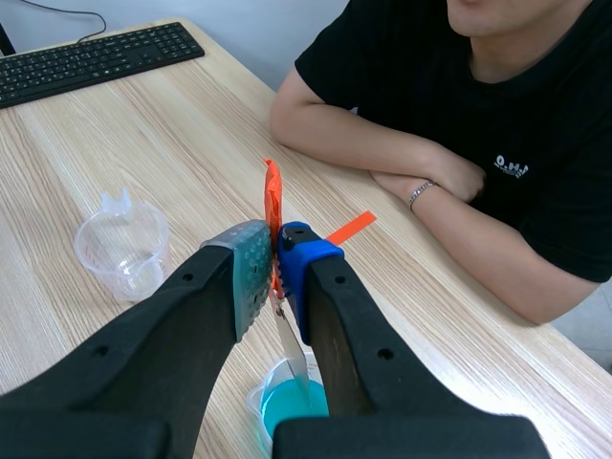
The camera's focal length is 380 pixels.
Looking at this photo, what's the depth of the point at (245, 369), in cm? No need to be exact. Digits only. 42
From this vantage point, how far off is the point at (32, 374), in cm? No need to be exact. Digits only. 39
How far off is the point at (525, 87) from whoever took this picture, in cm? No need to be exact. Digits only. 45
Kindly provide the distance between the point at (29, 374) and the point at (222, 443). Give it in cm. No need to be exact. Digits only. 22
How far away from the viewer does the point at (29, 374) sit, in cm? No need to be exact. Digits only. 39
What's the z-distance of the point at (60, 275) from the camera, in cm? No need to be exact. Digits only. 45
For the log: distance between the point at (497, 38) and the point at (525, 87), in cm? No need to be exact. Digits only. 7
